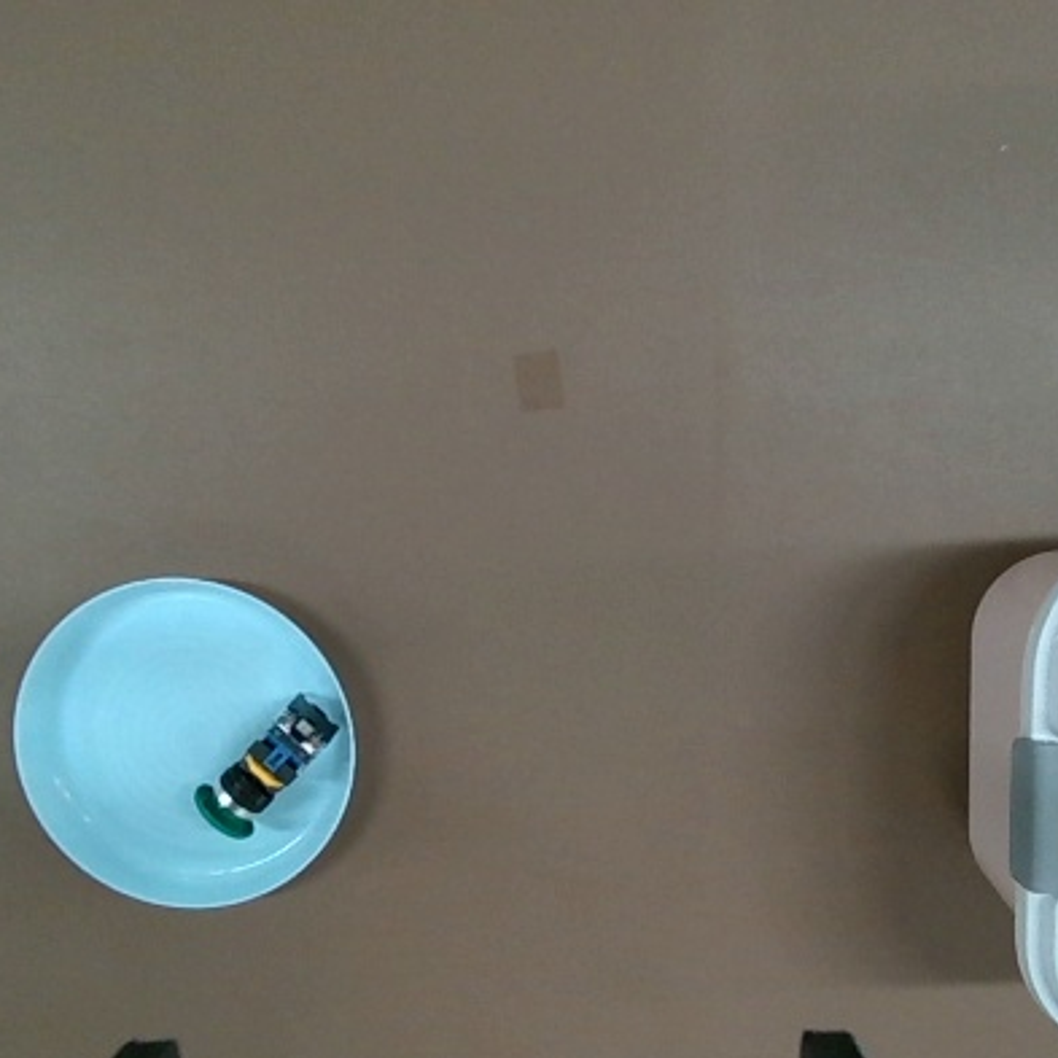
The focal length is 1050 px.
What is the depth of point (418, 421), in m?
0.555
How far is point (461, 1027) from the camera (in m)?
0.615
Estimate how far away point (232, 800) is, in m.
0.555
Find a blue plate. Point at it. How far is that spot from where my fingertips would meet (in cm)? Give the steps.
Where the fingertips would meet: pixel (497, 1052), depth ≈ 16.4 cm
Blue plate: pixel (162, 674), depth ≈ 57.5 cm
Forward = object depth - fingertip depth = 57.5 - 16.4 = 41.1 cm
Right of the fingertips ≈ -21.1 cm
Down from the fingertips ≈ -5.3 cm
Distance = √(forward² + right² + down²) = √(41.1² + (-21.1)² + (-5.3)²) = 46.5 cm
